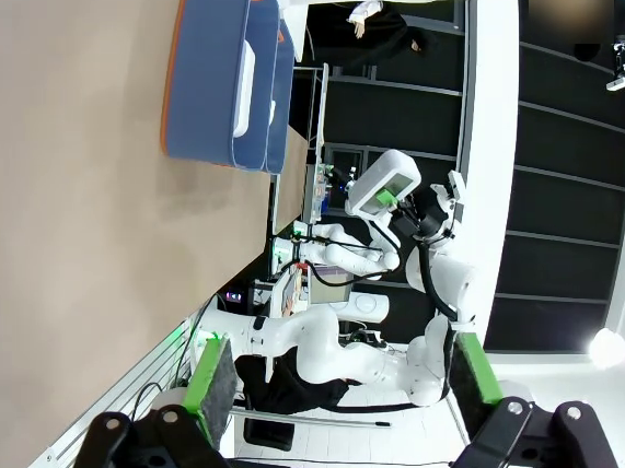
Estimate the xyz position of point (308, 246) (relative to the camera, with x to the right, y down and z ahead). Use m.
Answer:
(-0.023, 0.065, 2.058)

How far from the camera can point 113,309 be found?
37.0 cm

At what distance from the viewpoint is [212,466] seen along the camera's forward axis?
0.079 metres

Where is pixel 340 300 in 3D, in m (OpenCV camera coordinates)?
(0.213, 0.499, 2.957)

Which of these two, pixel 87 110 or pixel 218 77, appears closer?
pixel 87 110

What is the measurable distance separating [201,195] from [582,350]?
5.182 meters

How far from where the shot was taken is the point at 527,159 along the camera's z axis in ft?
12.712

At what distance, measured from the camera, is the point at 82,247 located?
31.4cm

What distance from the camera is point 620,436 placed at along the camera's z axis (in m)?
2.512

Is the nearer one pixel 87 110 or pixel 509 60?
pixel 87 110

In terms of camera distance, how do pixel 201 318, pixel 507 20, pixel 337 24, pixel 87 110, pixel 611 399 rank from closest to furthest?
1. pixel 87 110
2. pixel 201 318
3. pixel 337 24
4. pixel 611 399
5. pixel 507 20

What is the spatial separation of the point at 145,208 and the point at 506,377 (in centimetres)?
435.5

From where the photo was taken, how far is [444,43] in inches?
154.54

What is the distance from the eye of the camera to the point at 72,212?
29.6cm

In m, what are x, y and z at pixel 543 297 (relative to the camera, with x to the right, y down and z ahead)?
(2.680, 0.748, 4.041)

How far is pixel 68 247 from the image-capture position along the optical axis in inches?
11.54

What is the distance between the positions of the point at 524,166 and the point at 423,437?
2.987 m

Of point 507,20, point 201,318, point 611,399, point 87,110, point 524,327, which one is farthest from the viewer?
point 524,327

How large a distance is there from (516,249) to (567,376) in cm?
161.1

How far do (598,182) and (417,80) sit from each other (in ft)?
8.026

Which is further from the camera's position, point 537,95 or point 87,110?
point 537,95

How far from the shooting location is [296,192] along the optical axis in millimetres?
2519

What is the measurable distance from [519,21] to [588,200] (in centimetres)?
223.2
